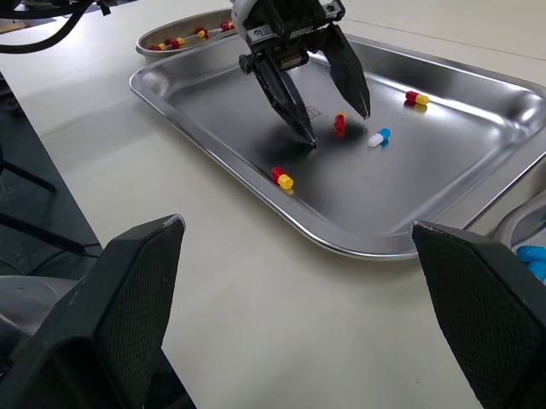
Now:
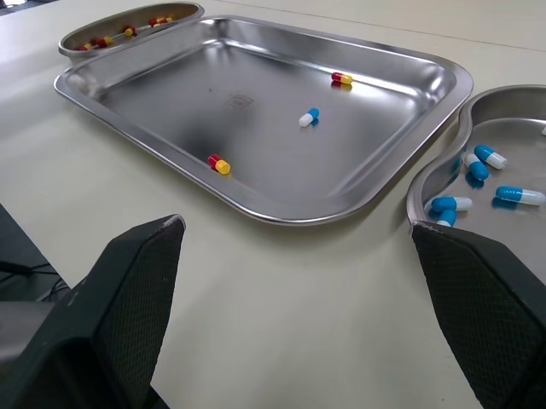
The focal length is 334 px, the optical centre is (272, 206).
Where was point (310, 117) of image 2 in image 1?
[381, 137]
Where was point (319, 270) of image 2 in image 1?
[382, 310]
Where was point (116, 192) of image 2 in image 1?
[176, 195]
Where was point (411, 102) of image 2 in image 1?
[495, 132]
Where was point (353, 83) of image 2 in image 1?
[429, 105]
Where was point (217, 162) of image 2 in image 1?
[280, 176]
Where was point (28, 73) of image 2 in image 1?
[106, 69]
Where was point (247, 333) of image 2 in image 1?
[299, 368]
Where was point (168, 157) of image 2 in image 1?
[233, 167]
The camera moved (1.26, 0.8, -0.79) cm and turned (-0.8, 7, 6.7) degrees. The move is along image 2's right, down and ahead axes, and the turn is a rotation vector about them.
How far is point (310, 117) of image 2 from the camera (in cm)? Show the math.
In image 1: (381, 137)
Lens distortion: small
Corrected for the turn = (381, 137) rotated by (0.8, -7, -6.7) degrees = (329, 125)
Shift in x = 329 - 310 = 19 px
Pixels from centre = 329 - 272 = 57 px
Depth = (focal length * move right - pixels from centre * move ahead) / shift = (334 * 1.26 - 57 * (-0.79)) / 19 = (420.84 - (-45.03)) / 19 = 465.87 / 19 = 24.5 cm
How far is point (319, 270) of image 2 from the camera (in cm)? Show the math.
In image 1: (382, 310)
Lens distortion: small
Corrected for the turn = (382, 310) rotated by (0.8, -7, -6.7) degrees = (349, 291)
Shift in x = 349 - 319 = 30 px
Pixels from centre = 349 - 272 = 77 px
Depth = (focal length * move right - pixels from centre * move ahead) / shift = (334 * 1.26 - 77 * (-0.79)) / 30 = (420.84 - (-60.83)) / 30 = 481.67 / 30 = 16.1 cm
